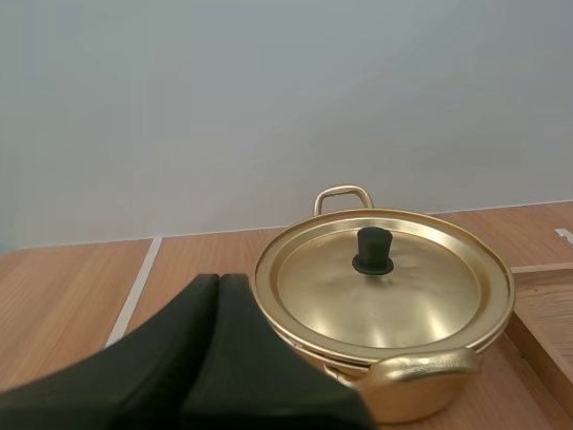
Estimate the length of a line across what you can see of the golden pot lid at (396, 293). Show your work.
Physical span ≈ 16.8 cm
Edges: (269, 244), (498, 334)
Span in pixels = sqrt((498 - 269)^2 + (334 - 244)^2) = 246 px
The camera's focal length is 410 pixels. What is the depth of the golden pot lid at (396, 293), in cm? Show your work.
Depth = focal length * physical span / span in pixels = 410 * 16.8 / 246 = 28.0 cm
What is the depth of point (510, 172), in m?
0.472
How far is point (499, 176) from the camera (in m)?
0.475
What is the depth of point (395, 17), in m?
0.396
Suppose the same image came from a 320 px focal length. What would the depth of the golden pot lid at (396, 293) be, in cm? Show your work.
Depth = focal length * physical span / span in pixels = 320 * 16.8 / 246 = 21.9 cm
